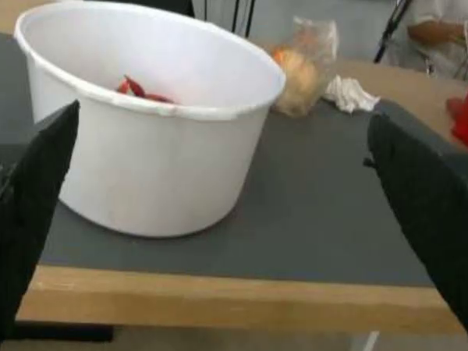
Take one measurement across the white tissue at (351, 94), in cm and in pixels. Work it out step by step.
Actual size: about 4.8 cm
Opposite edges: (340, 110), (359, 84)
Size in the image = sqrt((359 - 340)^2 + (110 - 84)^2) = 32 px
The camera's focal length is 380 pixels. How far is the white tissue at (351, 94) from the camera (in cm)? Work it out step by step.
Distance = focal length * actual size / size in the image = 380 * 4.8 / 32 = 57.0 cm
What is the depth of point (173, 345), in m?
1.207
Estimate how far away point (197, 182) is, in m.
0.277
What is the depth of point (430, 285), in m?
0.321
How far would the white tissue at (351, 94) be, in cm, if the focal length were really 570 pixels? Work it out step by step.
Distance = focal length * actual size / size in the image = 570 * 4.8 / 32 = 85.5 cm
